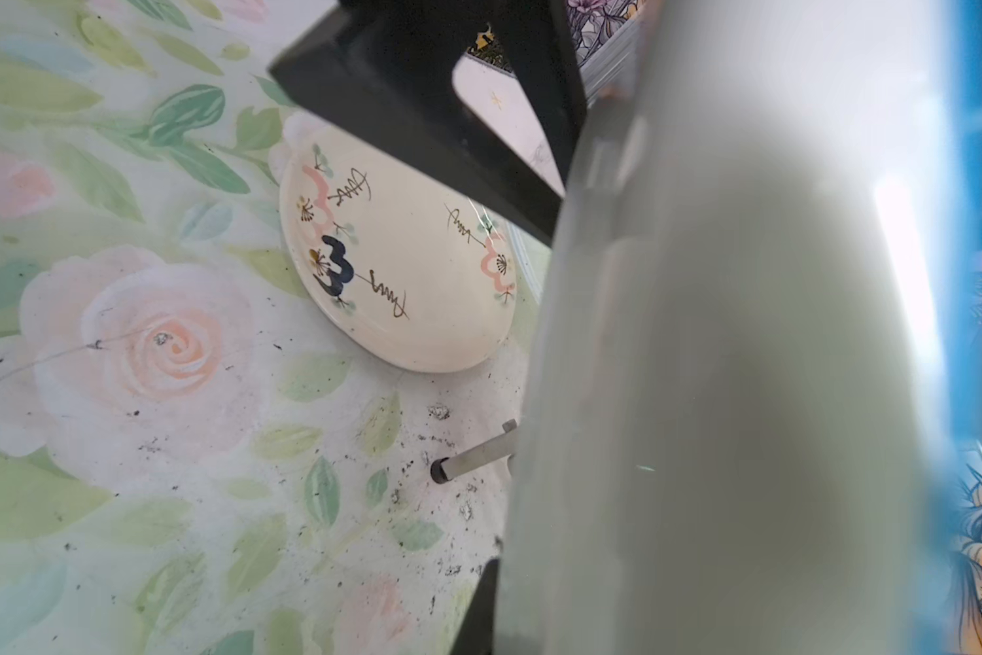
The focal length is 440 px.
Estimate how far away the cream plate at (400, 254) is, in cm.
32.0
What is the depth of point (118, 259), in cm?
22.9
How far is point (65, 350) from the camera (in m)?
0.204
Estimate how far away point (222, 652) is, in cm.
20.6
